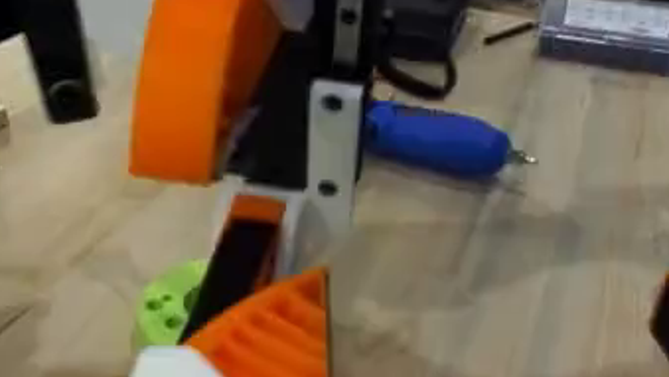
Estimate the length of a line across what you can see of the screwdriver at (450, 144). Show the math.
Physical span ≈ 4.6 cm
Endpoints: (444, 172), (457, 114)
Apparent span = √((457 − 444)² + (172 − 114)²) = 59 px
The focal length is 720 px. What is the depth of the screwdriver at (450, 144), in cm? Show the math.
Depth = focal length × physical span / apparent span = 720 × 4.6 / 59 = 56.1 cm
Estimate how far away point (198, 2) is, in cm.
18.0
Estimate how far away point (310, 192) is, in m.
0.28
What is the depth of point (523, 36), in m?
0.86
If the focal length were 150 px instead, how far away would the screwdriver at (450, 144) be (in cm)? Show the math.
Depth = focal length × physical span / apparent span = 150 × 4.6 / 59 = 11.7 cm
